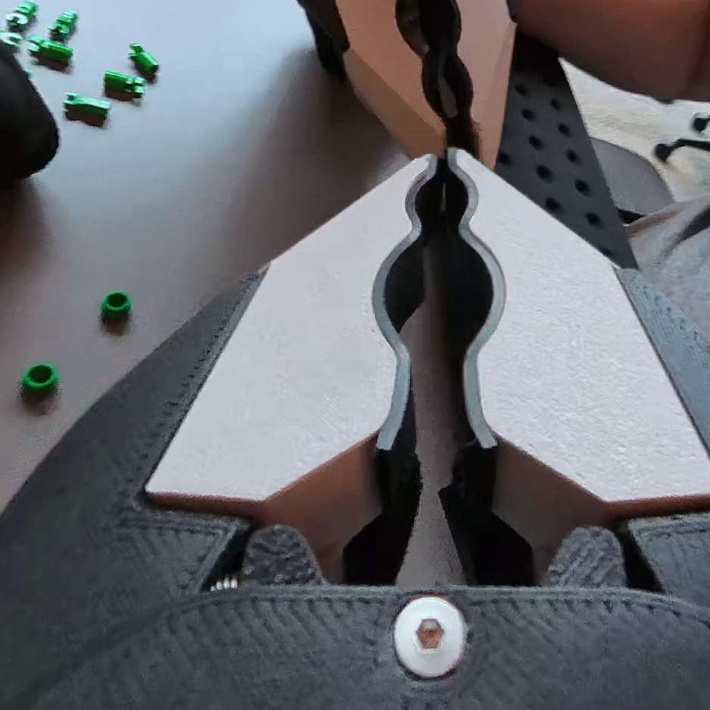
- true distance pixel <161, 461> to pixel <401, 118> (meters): 0.149
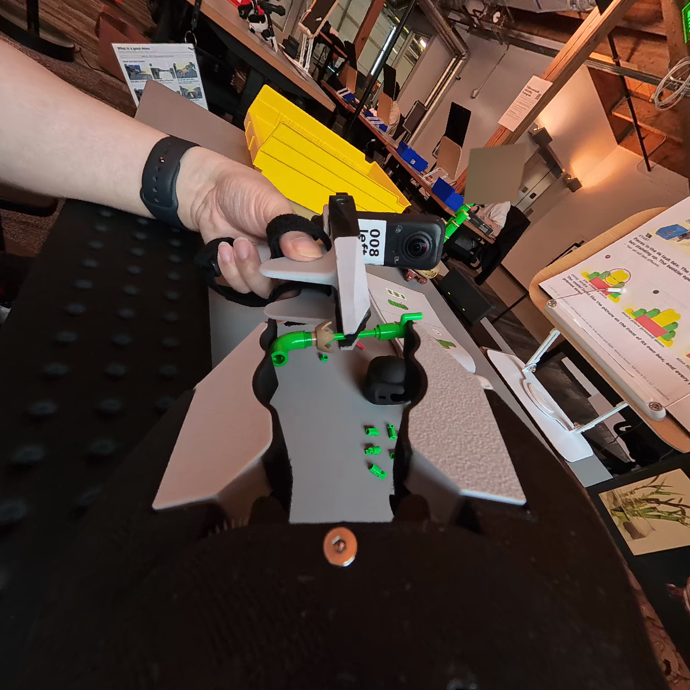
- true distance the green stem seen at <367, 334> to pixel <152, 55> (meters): 1.696
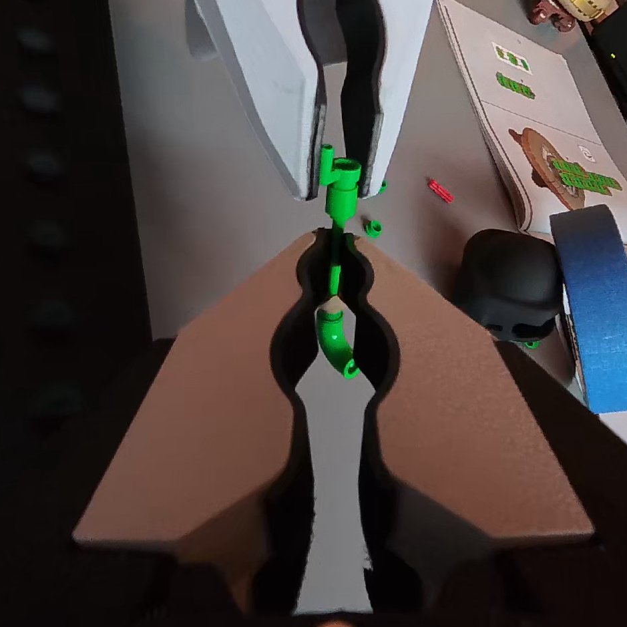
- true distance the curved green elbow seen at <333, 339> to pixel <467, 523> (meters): 0.078
